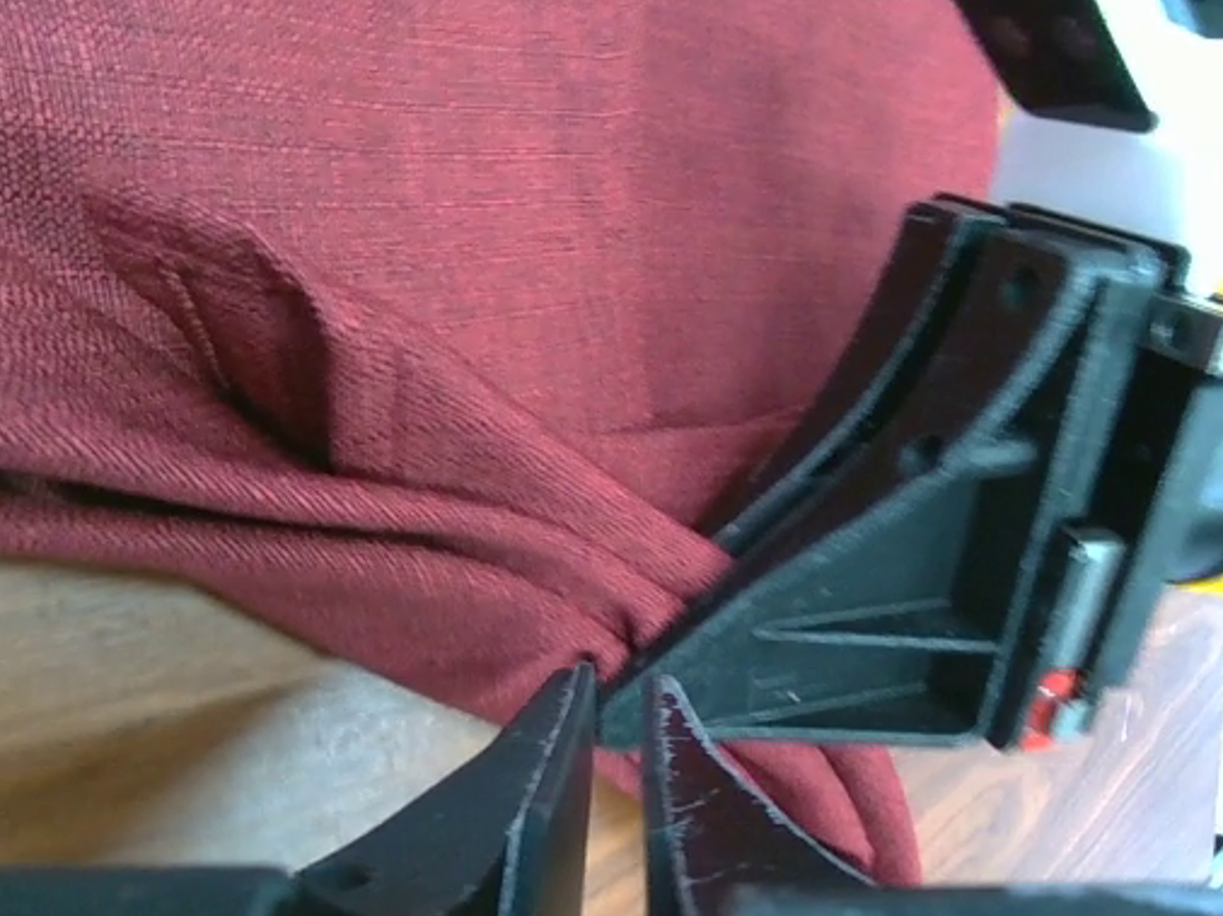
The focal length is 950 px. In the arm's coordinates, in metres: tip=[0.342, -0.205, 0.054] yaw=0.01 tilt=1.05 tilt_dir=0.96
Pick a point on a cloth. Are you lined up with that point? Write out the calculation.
Cloth: at (366, 293)
Where the gripper would land, going straight down: (490, 668)
Gap right in the picture ≈ -0.025 m
Gap up in the picture ≈ 0.063 m
Picture right, in the arm's axes = (cos(yaw), sin(yaw)) = (cos(0.01), sin(0.01)) = (1.000, 0.010)
Picture up, in the arm's axes = (-sin(yaw), cos(yaw)) = (-0.010, 1.000)
Move = gap right × picture right + gap up × picture up = -0.025 × (1.000, 0.010) + 0.063 × (-0.010, 1.000) = (-0.026, 0.063) m
Target = tip + move = (0.342, -0.205) + (-0.026, 0.063) = (0.316, -0.142) m
Length of the move = √((-0.026)² + 0.063²) = 0.068 m
Lined up (within 0.02 m)? 0.068 ≥ 0.02, so no
